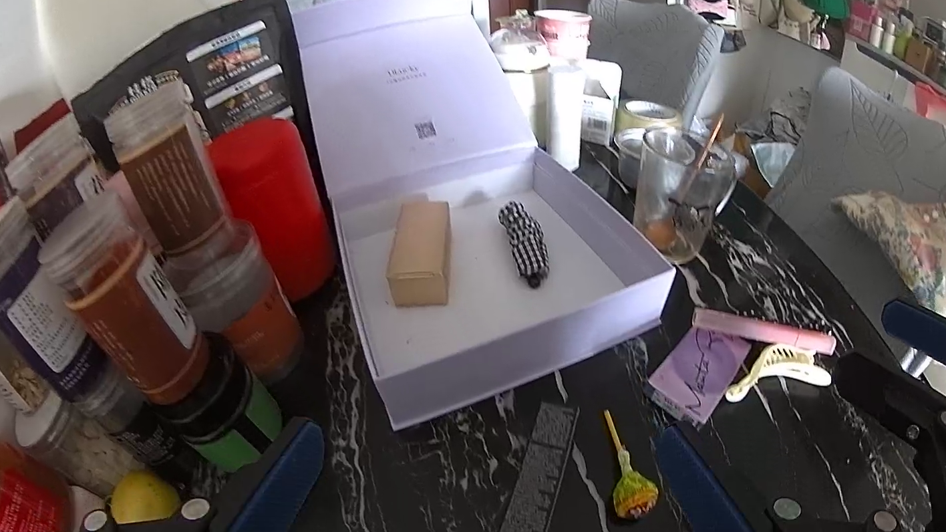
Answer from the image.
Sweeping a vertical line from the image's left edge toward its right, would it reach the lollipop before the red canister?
no

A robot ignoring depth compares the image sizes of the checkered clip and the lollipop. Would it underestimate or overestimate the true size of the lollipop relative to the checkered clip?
overestimate

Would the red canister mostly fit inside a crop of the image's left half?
yes

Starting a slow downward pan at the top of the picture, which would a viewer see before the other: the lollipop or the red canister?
the red canister

